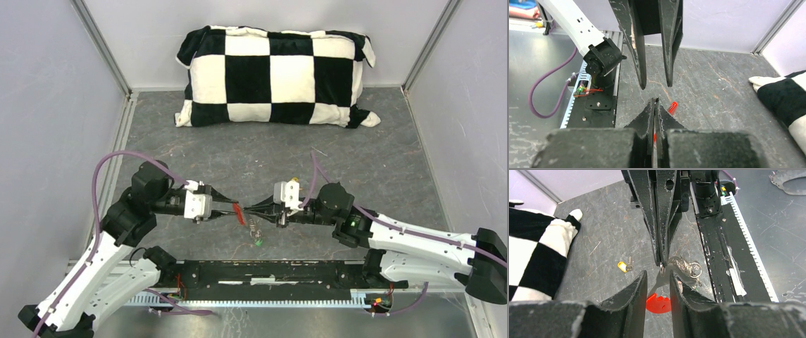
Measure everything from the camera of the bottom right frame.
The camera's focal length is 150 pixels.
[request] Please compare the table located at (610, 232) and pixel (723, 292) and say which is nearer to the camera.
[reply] pixel (723, 292)
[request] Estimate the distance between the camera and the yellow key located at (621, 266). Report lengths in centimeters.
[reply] 49.8
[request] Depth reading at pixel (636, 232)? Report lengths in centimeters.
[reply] 55.2
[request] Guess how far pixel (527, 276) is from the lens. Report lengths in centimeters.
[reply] 43.3
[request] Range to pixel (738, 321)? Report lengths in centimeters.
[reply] 3.1
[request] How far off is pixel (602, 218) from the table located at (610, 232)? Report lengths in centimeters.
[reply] 10.4
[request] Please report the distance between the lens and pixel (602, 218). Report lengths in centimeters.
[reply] 65.0
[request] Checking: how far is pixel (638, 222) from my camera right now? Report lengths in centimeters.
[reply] 57.2
